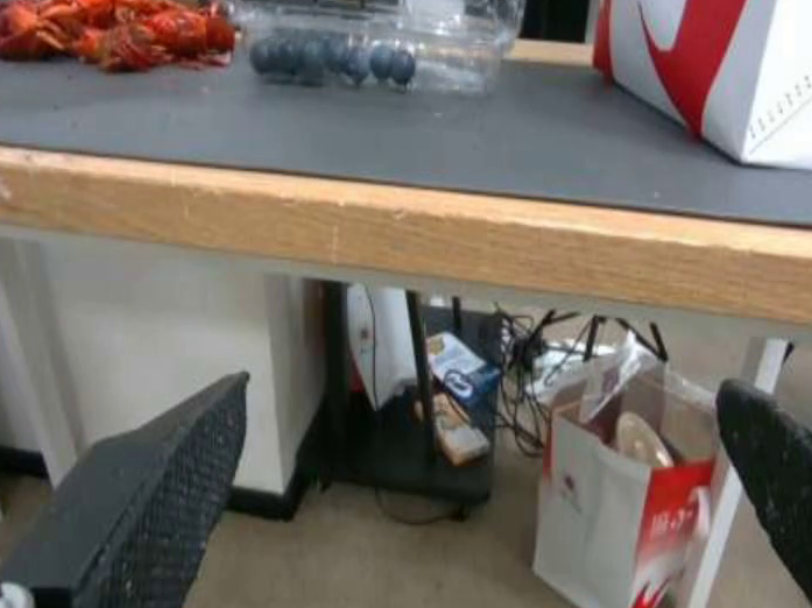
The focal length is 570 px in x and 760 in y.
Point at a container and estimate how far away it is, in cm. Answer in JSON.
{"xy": [386, 16], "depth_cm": 39.5}
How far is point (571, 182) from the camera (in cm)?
25.6
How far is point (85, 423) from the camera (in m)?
1.198
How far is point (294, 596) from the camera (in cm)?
112.8
